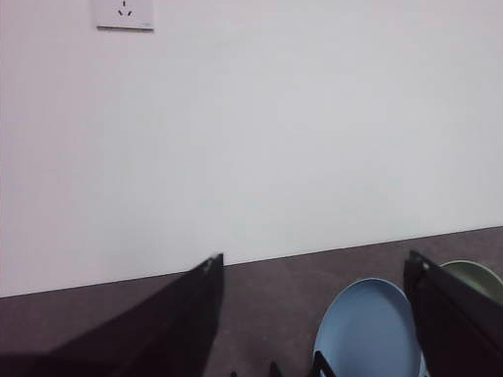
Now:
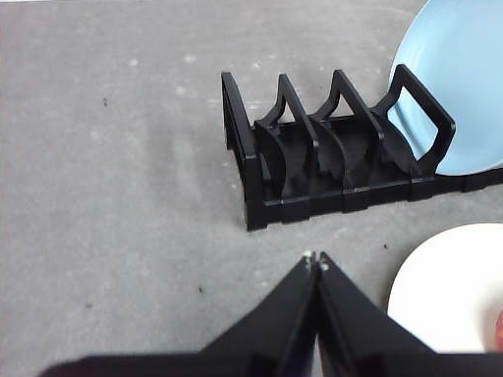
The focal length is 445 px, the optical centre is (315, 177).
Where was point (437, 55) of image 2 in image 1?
[343, 339]
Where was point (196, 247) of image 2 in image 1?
out of view
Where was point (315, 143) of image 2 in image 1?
out of view
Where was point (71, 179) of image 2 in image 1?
out of view
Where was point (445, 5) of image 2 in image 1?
[344, 304]
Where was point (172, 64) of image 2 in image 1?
hidden
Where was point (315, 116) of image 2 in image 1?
out of view
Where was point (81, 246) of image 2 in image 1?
out of view
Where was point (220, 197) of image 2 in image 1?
out of view
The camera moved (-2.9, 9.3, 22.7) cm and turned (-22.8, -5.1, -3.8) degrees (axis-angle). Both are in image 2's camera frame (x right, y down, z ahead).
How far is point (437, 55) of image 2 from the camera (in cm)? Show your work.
In image 1: (343, 339)
Lens distortion: small
Without the rotation = (343, 339) rotated by (22.8, 5.1, 3.8) degrees = (376, 159)
Shift in y = 159 - 55 = 104 px
Pixels from centre = 159 - 177 = -18 px
Depth = (focal length * move down - pixels from centre * move ahead) / shift = (445 * 9.3 - (-18) * 22.7) / 104 = (4138.5 - (-408.6)) / 104 = 4547.1 / 104 = 43.7 cm
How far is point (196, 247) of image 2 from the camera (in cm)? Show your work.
In image 1: out of view, so can't triangulate
Estimated depth ≈ 34.1 cm
